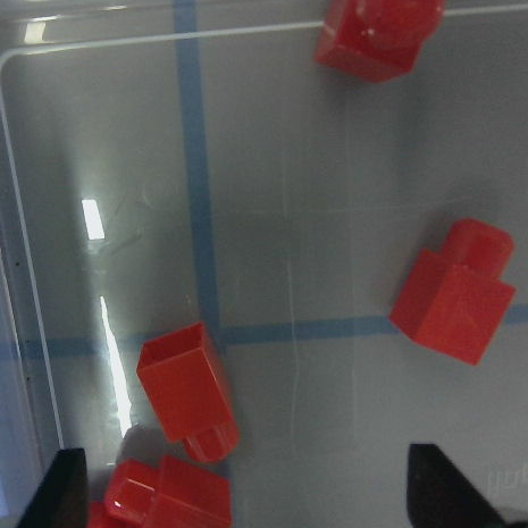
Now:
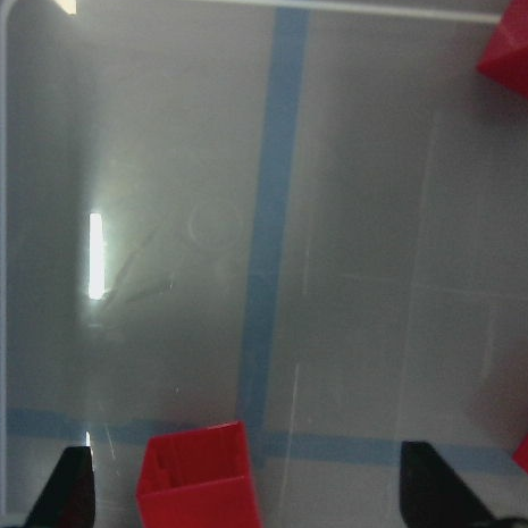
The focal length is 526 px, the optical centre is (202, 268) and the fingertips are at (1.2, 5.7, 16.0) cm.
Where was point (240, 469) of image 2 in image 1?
[198, 344]
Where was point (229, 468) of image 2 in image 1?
[192, 346]
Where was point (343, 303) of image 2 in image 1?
[257, 232]
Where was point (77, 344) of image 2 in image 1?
[85, 287]
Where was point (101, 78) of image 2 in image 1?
[68, 107]
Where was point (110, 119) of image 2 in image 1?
[79, 133]
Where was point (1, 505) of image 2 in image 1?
[54, 408]
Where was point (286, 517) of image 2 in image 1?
[244, 383]
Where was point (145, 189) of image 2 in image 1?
[110, 175]
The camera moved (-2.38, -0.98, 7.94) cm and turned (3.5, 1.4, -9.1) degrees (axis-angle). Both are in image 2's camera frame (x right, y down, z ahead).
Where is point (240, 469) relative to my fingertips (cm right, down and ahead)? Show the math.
Match in image 1: (198, 344)
Lens distortion: small
Corrected for the turn = (198, 344) rotated by (-3.5, -1.4, 9.1) degrees = (170, 374)
Shift in y = 374 - 469 = -95 px
Pixels from centre = 374 - 268 = 106 px
Depth = (focal length * move down - pixels from centre * move ahead) / shift = (526 * (-0.98) - 106 * 7.94) / (-95) = (-515.48 - 841.64) / (-95) = -1357.12 / (-95) = 14.3 cm
Right of the camera = (x - centre x) * depth / focal length = (240 - 202) * 14.3 / 526 = 1.0 cm
Down from the camera = (y - centre y) * depth / focal length = (469 - 268) * 14.3 / 526 = 5.5 cm
Offset = (right, down, depth) - fingertips = (1.0, 5.5, 14.3) - (1.2, 5.7, 16.0) = (-0.2, -0.2, -1.7) cm
Between the fingers? yes
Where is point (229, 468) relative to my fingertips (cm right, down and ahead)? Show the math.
Match in image 1: (192, 346)
Lens distortion: small
Corrected for the turn = (192, 346) rotated by (-3.5, -1.4, 9.1) degrees = (164, 376)
Shift in y = 376 - 468 = -92 px
Pixels from centre = 376 - 268 = 108 px
Depth = (focal length * move down - pixels from centre * move ahead) / shift = (526 * (-0.98) - 108 * 7.94) / (-92) = (-515.48 - 857.52) / (-92) = -1373 / (-92) = 14.9 cm
Right of the camera = (x - centre x) * depth / focal length = (229 - 202) * 14.9 / 526 = 0.8 cm
Down from the camera = (y - centre y) * depth / focal length = (468 - 268) * 14.9 / 526 = 5.7 cm
Offset = (right, down, depth) - fingertips = (0.8, 5.7, 14.9) - (1.2, 5.7, 16.0) = (-0.4, 0.0, -1.1) cm
Between the fingers? yes
